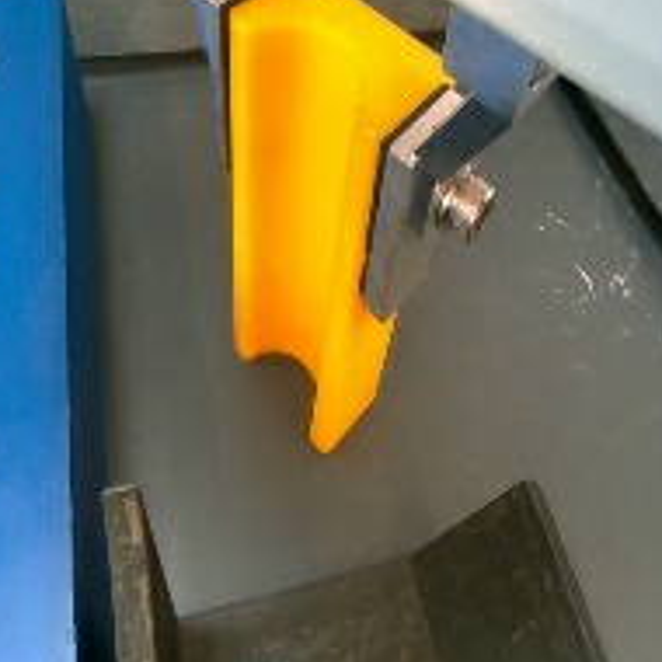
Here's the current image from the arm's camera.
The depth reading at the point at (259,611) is 0.155 m.
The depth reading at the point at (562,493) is 0.192 m.
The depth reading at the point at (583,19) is 0.069 m.
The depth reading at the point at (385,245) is 0.116 m.
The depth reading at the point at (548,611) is 0.140 m.
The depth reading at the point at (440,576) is 0.160 m.
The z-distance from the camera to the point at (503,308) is 0.227 m.
